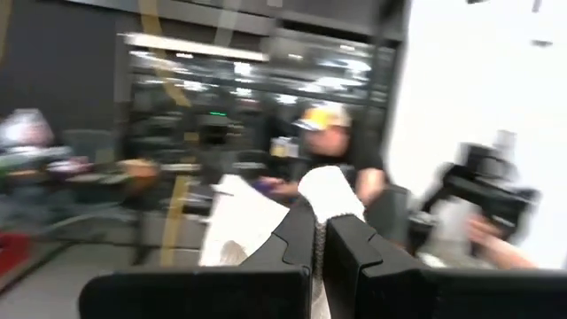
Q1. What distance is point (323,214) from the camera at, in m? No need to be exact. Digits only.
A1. 0.09

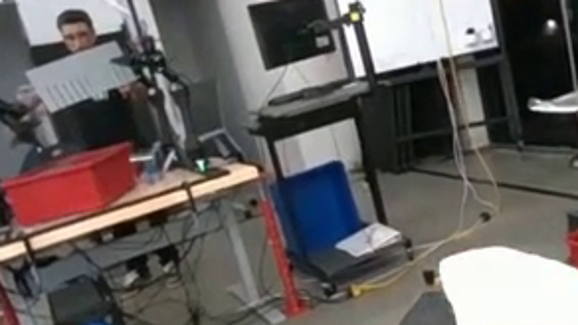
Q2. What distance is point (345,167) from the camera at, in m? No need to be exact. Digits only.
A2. 4.19

